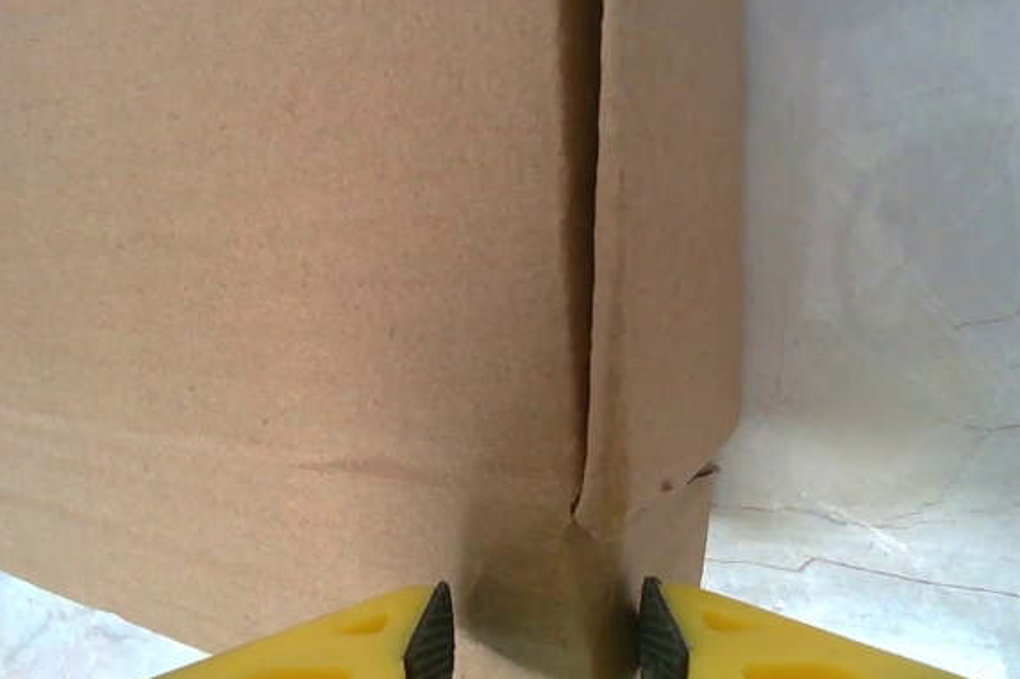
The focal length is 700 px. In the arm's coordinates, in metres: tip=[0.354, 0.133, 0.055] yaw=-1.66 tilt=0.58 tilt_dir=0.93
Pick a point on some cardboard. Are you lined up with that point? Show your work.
Cardboard: at (356, 243)
Where the gripper would land: (544, 622)
Gap right in the image ≈ -0.024 m
Gap up in the image ≈ 0.050 m
Image right, in the arm's axes = (cos(yaw), sin(yaw)) = (cos(-1.66), sin(-1.66)) = (-0.089, -0.996)
Image up, in the arm's axes = (-sin(yaw), cos(yaw)) = (0.996, -0.089)
Move = gap right * image right + gap up * image up = -0.024 * (-0.089, -0.996) + 0.050 * (0.996, -0.089) = (0.052, 0.019) m
New position = tip + move = (0.354, 0.133) + (0.052, 0.019) = (0.406, 0.152) m
Length of the move = sqrt(0.052^2 + 0.019^2) = 0.055 m
Lined up (within 0.02 m)? 0.055 >= 0.02, so no
